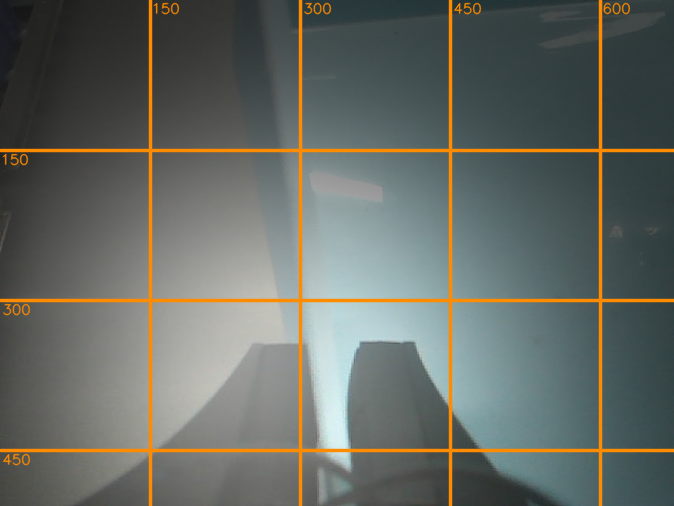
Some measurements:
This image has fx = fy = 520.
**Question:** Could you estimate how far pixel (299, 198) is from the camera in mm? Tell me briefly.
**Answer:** About 111 mm from the camera.

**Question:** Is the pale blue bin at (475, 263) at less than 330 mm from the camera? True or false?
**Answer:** True.

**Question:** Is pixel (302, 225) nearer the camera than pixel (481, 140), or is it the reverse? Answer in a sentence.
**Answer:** Pixel (302, 225) is the nearer one.

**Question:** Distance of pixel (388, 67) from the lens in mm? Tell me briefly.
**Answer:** 198 mm.

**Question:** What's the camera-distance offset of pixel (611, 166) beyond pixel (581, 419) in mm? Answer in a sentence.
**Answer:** Pixel (611, 166) is 34 mm farther back.

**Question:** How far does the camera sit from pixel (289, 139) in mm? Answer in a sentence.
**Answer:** It's roughly 113 mm from the lens.

